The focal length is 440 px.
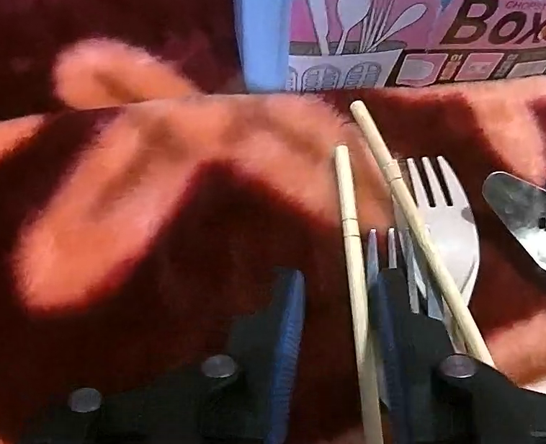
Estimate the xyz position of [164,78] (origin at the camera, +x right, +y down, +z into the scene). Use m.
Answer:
(-0.049, -0.061, 0.183)

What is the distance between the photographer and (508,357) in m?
0.123

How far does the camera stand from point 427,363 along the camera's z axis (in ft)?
0.268

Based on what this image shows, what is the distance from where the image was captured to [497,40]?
0.486 ft

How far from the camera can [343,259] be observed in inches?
5.31

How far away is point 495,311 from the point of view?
129 mm

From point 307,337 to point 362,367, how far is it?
1.8 centimetres

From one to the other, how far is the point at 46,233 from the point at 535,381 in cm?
16.5

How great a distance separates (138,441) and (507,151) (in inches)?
6.12

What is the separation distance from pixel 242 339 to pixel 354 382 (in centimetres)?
4.3

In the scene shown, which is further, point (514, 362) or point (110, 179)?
point (110, 179)

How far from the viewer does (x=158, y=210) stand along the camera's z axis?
139mm

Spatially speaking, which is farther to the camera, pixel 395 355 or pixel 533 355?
pixel 533 355

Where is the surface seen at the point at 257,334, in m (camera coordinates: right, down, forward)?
(-0.004, 0.026, 0.099)

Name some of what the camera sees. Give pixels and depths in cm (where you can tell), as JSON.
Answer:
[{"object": "fork", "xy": [437, 210], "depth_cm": 13.6}, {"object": "blanket", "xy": [66, 106]}, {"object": "wooden chopstick", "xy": [354, 250], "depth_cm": 13.0}]

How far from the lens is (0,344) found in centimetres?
12.0

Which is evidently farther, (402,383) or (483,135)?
(483,135)

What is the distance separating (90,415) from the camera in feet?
0.238
